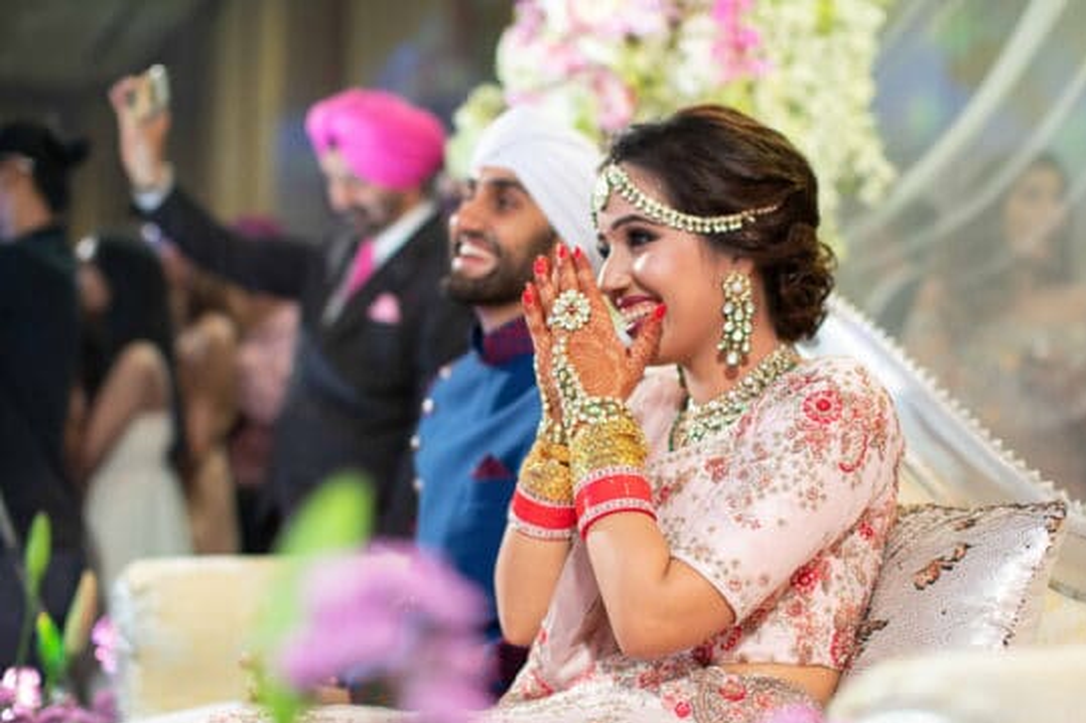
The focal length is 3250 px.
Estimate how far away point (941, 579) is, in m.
2.828
